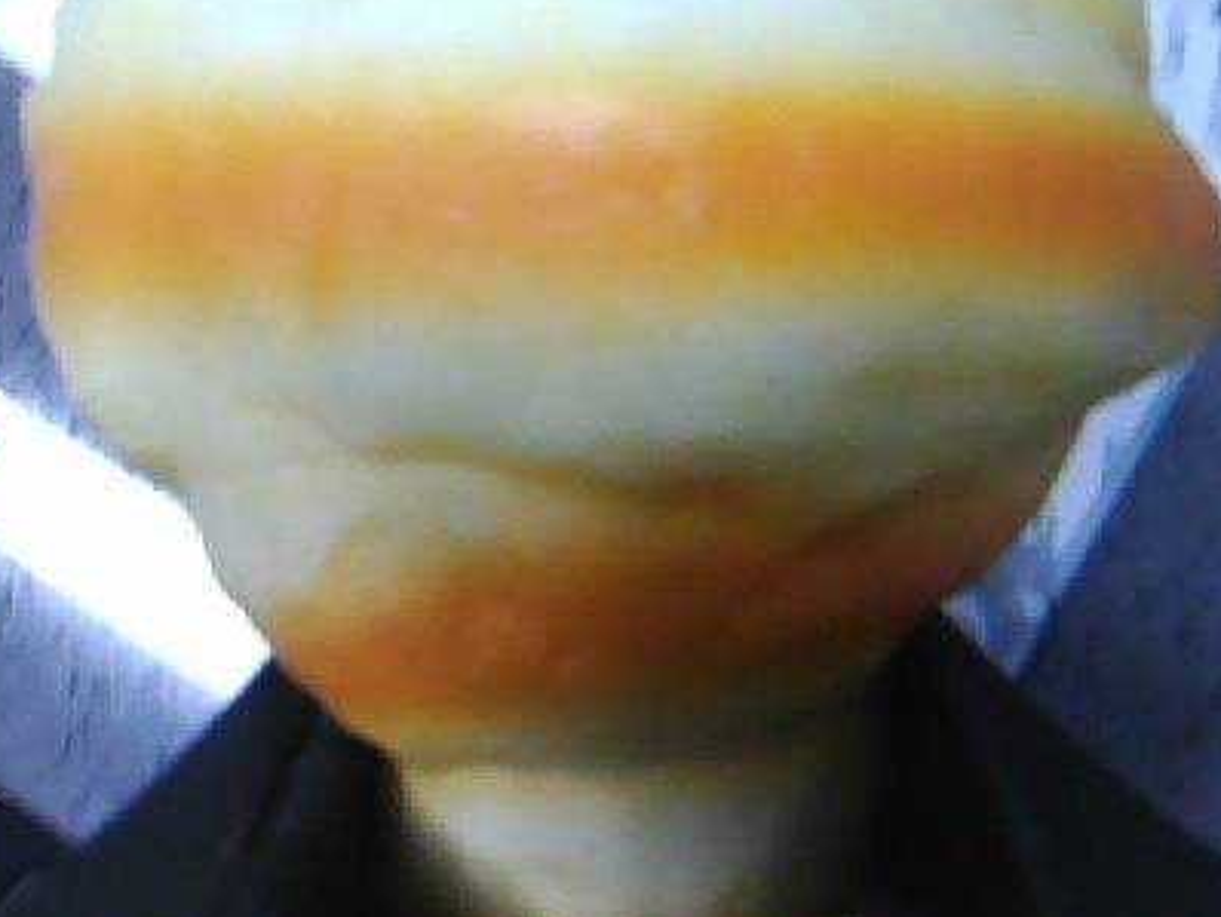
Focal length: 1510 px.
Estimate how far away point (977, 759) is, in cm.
8.5
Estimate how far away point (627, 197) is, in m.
0.079
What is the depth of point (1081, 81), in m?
0.087
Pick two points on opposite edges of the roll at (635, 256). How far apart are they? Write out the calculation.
Physical size ~ 6.8 cm
Edge pixels: (138, 467), (1144, 42)
Size in pixels = sqrt((1144 - 138)**2 + (467 - 42)**2) = 1092 px
